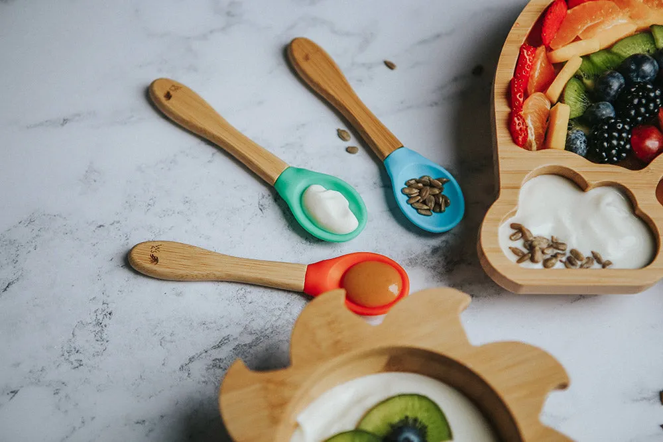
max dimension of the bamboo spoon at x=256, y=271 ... 5.3 in
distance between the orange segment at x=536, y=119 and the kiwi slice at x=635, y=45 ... 2.8 in
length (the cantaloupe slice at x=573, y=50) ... 1.1 in
